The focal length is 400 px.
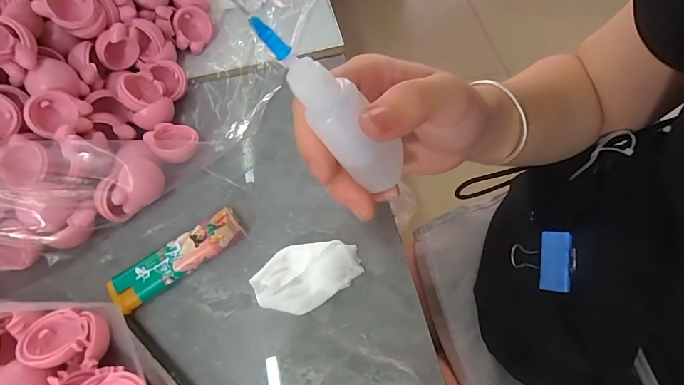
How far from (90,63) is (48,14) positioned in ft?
0.112

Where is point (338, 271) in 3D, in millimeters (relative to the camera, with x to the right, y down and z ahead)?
(-2, 44, 221)

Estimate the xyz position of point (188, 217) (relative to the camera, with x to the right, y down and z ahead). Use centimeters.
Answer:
(-9.8, 1.6, 25.2)

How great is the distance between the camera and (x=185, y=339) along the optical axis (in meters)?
0.216

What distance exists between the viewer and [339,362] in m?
0.207

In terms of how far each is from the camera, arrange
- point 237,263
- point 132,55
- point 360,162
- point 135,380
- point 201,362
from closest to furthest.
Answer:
point 360,162 < point 135,380 < point 201,362 < point 237,263 < point 132,55

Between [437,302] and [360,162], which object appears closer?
[360,162]

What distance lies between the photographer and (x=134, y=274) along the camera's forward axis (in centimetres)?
22.3

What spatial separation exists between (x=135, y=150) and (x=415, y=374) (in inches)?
8.48

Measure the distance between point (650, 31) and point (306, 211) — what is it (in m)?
0.254

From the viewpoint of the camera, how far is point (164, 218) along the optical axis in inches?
9.92

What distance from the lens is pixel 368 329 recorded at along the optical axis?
0.703 ft

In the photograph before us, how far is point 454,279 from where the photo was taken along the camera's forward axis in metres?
0.393

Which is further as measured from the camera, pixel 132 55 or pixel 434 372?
pixel 132 55

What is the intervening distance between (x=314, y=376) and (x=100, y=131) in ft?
0.655

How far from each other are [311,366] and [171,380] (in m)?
0.071

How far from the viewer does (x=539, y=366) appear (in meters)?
0.310

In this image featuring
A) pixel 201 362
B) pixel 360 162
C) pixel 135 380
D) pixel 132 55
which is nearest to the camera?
pixel 360 162

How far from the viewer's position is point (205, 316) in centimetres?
22.2

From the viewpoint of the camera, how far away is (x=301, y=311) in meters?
0.215

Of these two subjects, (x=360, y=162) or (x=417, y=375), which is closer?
(x=360, y=162)

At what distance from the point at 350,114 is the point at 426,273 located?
28.0 centimetres

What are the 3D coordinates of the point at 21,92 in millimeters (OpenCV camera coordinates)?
(-202, -63, 248)
